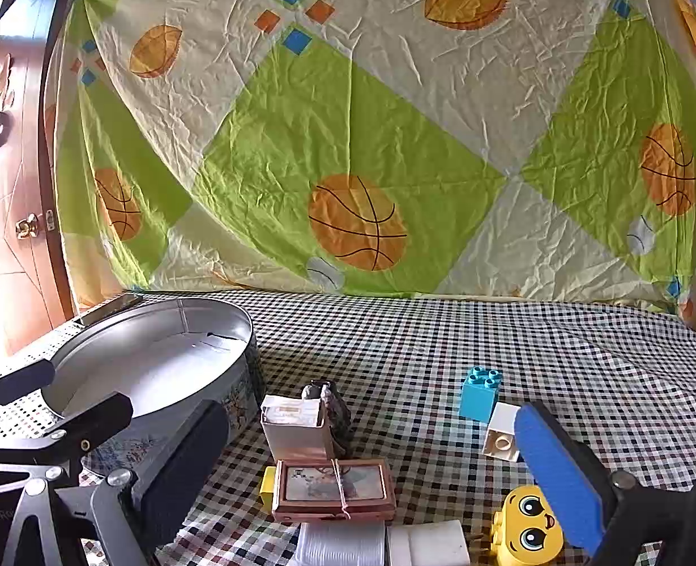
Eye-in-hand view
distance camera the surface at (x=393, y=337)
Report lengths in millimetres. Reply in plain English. The distance from the camera to the surface at (x=393, y=337) is 463 millimetres.
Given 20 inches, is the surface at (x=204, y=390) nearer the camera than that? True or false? true
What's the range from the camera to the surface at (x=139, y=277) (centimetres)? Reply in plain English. From the lens, the surface at (x=139, y=277) is about 65.9 centimetres away.
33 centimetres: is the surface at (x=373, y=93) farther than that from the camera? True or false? true
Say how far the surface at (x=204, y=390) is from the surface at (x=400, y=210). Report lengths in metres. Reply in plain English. The estimated distance from the surface at (x=400, y=210) to the surface at (x=204, y=390) is 0.389 metres.
